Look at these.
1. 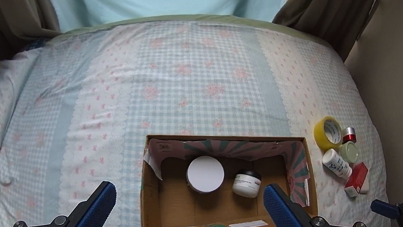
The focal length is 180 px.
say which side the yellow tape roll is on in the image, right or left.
Right

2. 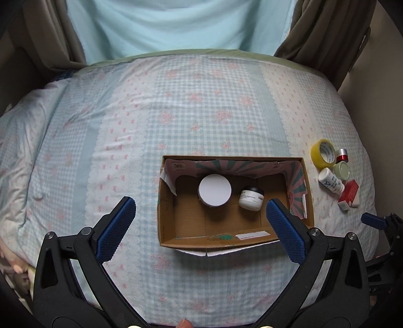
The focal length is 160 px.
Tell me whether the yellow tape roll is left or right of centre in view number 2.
Right

